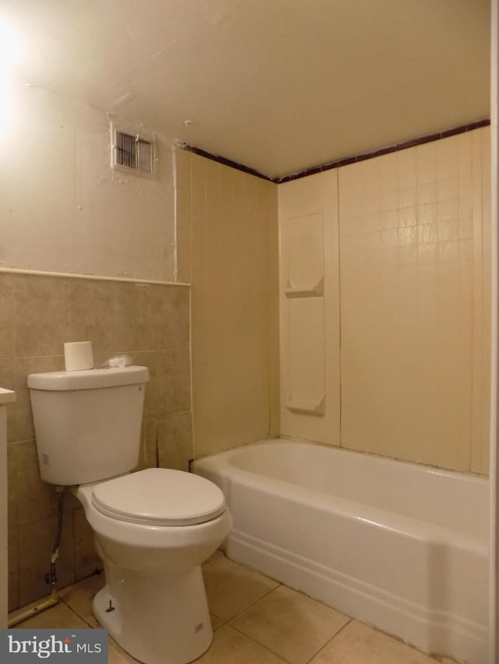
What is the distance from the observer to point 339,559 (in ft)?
5.14

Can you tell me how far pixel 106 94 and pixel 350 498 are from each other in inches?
82.1

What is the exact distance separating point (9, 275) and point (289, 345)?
153 cm

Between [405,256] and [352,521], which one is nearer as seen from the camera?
[352,521]

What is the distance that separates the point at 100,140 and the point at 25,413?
113cm

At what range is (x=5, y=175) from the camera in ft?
5.06

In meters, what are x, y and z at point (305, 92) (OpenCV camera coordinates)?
(0.22, -0.93, 1.69)

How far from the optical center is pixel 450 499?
1.87 m

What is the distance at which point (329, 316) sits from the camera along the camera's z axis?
7.86 ft

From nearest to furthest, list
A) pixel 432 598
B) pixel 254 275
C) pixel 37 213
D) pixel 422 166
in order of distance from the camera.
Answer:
1. pixel 432 598
2. pixel 37 213
3. pixel 422 166
4. pixel 254 275

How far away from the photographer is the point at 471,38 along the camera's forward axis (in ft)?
4.49

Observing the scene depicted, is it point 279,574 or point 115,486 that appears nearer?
point 115,486

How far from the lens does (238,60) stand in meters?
1.49

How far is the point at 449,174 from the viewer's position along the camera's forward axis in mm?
1962

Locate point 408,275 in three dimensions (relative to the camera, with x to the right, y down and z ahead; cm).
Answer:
(76, -27, 209)

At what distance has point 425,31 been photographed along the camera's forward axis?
134 cm

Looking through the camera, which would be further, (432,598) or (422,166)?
(422,166)

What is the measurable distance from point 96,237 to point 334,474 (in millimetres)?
1620

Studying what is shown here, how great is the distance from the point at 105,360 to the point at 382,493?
4.62ft

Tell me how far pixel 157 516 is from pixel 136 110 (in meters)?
1.57

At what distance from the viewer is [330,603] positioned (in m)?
1.58

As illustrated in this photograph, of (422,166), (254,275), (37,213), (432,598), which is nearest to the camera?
(432,598)

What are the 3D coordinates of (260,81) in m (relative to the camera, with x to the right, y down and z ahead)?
(0.04, -0.93, 1.61)
